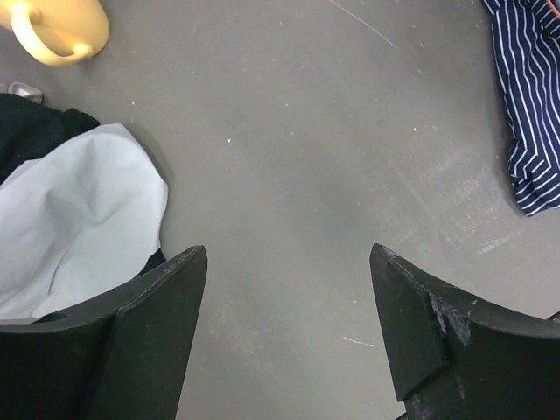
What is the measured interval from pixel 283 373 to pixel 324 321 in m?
0.06

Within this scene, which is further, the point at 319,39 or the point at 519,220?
the point at 319,39

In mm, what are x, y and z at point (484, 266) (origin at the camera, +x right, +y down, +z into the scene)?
(169, 47, 287)

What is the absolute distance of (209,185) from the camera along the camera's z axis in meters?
0.32

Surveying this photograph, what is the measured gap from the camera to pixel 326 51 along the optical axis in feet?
1.04

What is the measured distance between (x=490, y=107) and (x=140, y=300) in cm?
32.1

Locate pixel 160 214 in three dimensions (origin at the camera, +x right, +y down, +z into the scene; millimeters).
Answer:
(-114, 4, 313)

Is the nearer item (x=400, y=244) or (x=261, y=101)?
(x=400, y=244)

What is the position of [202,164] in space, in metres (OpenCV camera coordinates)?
(-0.077, -0.044, 0.323)

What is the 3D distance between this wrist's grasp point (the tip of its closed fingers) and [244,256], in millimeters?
169

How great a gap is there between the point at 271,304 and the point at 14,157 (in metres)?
0.25

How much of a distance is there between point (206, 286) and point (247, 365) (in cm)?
8.0

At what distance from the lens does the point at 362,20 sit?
31.4 centimetres

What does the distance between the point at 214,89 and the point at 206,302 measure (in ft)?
0.66

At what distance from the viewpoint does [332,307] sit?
0.983ft

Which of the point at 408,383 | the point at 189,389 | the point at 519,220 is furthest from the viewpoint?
the point at 189,389

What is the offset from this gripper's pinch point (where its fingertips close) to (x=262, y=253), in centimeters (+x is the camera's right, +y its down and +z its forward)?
(-2.1, 2.0, 16.1)

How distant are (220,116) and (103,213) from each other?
0.14 m

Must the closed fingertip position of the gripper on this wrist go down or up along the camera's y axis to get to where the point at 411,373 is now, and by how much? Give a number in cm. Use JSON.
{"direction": "down", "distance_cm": 2.9}

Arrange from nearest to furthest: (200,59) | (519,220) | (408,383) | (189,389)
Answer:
(408,383)
(519,220)
(189,389)
(200,59)

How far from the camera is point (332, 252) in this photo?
0.995 ft

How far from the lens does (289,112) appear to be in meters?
0.32

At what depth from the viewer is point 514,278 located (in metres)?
0.28

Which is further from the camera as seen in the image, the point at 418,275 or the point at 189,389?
the point at 189,389

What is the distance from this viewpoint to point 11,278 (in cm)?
26.1

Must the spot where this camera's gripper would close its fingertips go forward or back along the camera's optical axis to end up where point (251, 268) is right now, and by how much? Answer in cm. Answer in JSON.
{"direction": "forward", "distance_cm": 16.2}

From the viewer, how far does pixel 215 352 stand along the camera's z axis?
0.31m
